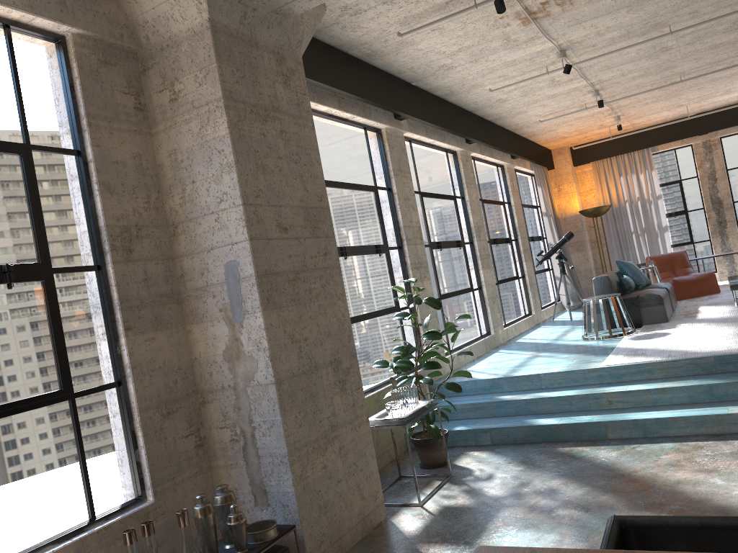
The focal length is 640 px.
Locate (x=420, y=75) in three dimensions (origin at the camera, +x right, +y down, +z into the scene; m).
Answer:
(0.55, -2.14, 6.82)

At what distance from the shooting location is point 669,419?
4.82 meters

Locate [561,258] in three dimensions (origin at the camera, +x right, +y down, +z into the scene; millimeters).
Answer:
(3070, -281, 10176)

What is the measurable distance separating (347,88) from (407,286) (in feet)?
6.95

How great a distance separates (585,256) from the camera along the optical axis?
12.9m

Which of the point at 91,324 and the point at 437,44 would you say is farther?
the point at 437,44

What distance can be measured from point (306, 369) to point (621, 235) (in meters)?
10.6

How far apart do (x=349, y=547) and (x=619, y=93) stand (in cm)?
791

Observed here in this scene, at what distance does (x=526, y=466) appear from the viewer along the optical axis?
4758 mm

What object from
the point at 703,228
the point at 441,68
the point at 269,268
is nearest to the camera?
the point at 269,268

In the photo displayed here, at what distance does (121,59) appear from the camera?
3694 mm

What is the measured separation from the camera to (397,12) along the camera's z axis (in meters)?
5.13

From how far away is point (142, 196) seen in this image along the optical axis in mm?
3652

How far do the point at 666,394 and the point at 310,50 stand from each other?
4003 millimetres

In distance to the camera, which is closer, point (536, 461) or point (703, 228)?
point (536, 461)

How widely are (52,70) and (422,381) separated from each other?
332cm

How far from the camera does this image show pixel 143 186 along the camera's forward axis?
3678 mm

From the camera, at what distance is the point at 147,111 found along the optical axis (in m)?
3.80

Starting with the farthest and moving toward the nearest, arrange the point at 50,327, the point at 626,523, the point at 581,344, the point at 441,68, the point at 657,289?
1. the point at 657,289
2. the point at 581,344
3. the point at 441,68
4. the point at 50,327
5. the point at 626,523

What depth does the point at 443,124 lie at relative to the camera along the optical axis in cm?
765

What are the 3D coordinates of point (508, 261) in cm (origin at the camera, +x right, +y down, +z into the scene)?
(219, -24, 1002)

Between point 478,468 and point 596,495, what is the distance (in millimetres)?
1134

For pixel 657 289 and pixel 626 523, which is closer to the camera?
pixel 626 523
